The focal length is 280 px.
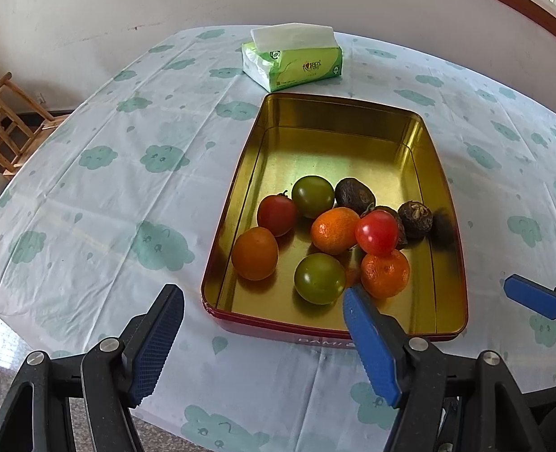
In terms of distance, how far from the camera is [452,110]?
1.183 ft

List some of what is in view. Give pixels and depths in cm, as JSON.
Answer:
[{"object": "darker tomato", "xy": [277, 215], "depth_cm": 21.8}, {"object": "gold tin tray", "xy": [337, 145], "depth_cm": 29.9}, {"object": "bright red tomato", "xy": [377, 232], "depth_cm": 17.9}, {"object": "green tissue pack", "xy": [292, 55], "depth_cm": 33.4}]

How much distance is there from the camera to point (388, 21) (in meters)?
0.616

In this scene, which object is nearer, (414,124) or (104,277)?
(104,277)

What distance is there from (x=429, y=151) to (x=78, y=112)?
541 millimetres

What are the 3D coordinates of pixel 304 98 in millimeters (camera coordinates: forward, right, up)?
(276, 30, 137)

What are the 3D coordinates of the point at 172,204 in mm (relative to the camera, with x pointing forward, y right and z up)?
(256, -102, 21)

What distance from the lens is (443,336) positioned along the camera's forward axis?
0.140 metres

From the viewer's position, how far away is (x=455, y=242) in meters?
0.179

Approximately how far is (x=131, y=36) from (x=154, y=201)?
1078 mm

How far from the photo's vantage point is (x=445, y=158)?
295mm

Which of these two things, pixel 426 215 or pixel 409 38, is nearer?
pixel 426 215

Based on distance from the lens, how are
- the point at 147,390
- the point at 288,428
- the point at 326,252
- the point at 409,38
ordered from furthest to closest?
the point at 409,38 → the point at 326,252 → the point at 288,428 → the point at 147,390

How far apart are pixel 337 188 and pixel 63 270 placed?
0.902 ft

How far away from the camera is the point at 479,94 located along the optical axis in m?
0.409

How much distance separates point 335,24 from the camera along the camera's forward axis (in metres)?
0.680

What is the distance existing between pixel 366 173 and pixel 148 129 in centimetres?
27.9

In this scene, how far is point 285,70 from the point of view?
1.132 feet
